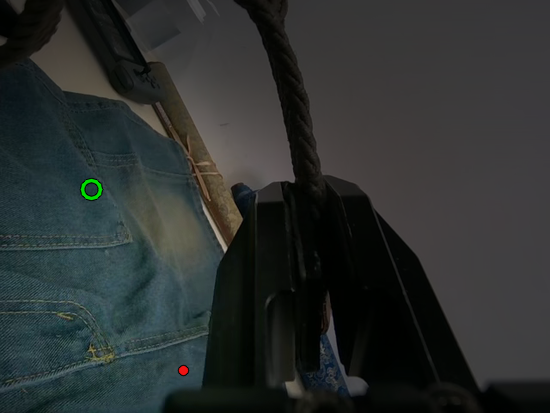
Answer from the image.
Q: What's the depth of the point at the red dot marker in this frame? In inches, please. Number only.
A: 9.9
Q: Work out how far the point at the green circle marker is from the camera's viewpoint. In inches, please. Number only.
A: 10.3
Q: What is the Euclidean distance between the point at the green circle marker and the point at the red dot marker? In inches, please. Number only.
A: 6.2
